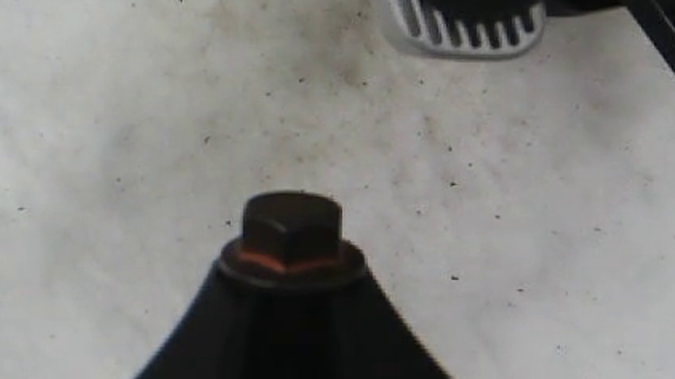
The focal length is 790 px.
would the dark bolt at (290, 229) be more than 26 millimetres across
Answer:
no
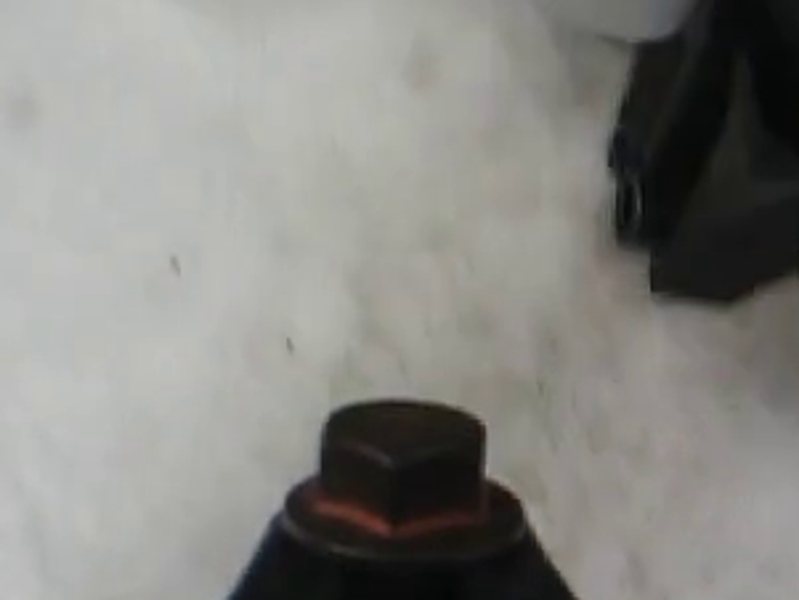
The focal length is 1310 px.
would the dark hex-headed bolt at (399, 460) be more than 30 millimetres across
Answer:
no
